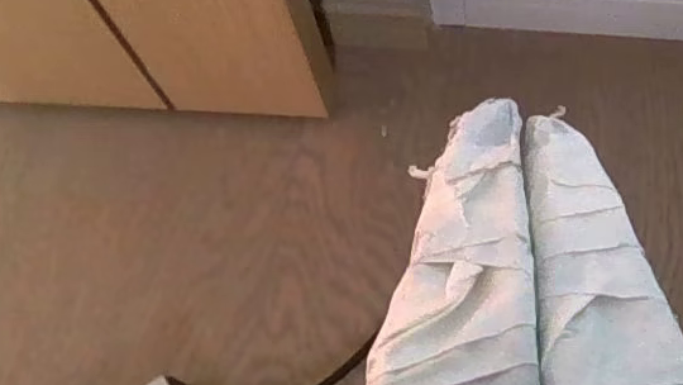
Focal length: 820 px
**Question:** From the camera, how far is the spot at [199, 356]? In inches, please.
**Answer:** 28.8 inches.

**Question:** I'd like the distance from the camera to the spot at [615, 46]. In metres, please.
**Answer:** 0.781 metres.

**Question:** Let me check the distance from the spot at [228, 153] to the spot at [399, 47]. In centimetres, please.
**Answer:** 19.8 centimetres.

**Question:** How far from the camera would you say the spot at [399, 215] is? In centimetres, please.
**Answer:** 74.9 centimetres.

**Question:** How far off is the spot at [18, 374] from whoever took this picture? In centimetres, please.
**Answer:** 75.4 centimetres.

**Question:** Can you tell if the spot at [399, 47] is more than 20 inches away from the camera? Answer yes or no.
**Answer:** Yes.

